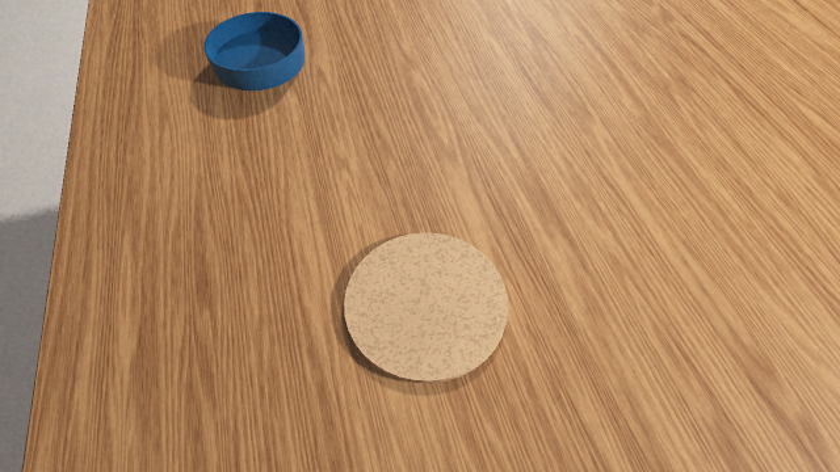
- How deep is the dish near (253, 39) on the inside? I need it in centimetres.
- 1.6 cm
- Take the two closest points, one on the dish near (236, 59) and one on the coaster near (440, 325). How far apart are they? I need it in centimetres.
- 18.1 cm
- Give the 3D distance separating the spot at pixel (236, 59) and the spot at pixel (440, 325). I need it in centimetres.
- 29.2 cm
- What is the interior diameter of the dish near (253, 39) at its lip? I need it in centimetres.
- 7.6 cm
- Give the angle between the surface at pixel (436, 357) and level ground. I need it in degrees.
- 0 deg
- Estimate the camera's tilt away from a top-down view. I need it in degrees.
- 34 deg
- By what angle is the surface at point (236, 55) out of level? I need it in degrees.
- 0 deg
